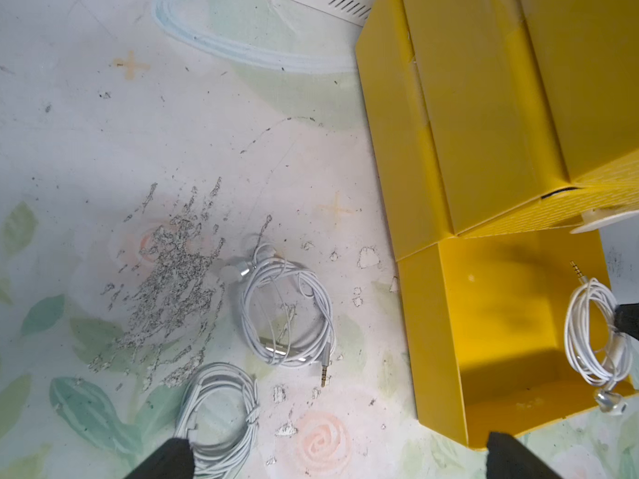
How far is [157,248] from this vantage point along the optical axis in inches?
8.84

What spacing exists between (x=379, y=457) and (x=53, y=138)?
1.040ft

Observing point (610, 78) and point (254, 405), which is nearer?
point (610, 78)

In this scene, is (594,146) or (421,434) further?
(421,434)

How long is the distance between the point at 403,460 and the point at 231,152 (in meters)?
0.270

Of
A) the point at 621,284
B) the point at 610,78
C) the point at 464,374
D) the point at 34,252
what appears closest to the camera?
the point at 610,78

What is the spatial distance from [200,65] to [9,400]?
249 millimetres

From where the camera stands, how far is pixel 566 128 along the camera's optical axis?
0.130 meters

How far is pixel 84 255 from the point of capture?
21.2cm

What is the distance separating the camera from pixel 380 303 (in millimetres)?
261

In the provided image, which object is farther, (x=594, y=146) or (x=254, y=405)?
(x=254, y=405)

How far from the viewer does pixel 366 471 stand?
22.2 centimetres

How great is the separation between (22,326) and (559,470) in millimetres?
447

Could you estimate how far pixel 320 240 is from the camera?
26.0 centimetres

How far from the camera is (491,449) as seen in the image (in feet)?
0.264

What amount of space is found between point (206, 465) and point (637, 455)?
445 mm

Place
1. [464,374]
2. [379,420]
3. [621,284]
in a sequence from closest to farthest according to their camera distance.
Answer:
[379,420] → [464,374] → [621,284]

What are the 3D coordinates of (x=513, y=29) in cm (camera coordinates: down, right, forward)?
(-9.4, 9.4, 15.2)

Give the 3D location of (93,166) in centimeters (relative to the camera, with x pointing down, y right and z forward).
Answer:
(-4.6, -15.4, 22.7)

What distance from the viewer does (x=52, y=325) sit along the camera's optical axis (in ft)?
0.645

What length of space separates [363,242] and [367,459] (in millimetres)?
162

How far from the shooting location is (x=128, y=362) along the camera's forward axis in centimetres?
20.2

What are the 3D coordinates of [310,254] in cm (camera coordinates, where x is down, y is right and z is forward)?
(1.3, -0.7, 25.5)
